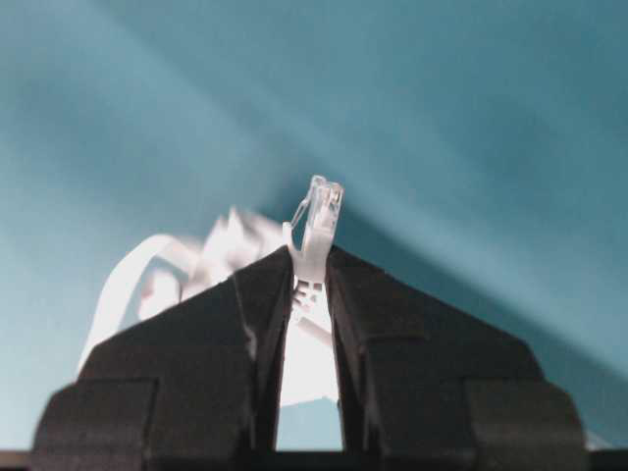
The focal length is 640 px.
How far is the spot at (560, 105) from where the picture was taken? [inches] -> Measured from the camera, the spot at (560, 105) is 8.5 in away.
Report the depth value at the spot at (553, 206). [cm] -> Relative to the camera, the spot at (553, 206) sits at a depth of 21.8 cm.
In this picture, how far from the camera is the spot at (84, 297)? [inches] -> In camera coordinates, the spot at (84, 297) has a depth of 10.1 in.
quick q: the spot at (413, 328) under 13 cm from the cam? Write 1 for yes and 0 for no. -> 1
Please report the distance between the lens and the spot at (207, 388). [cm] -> The spot at (207, 388) has a depth from the camera of 7.6 cm.
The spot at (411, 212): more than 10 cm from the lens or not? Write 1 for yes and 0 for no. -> 1
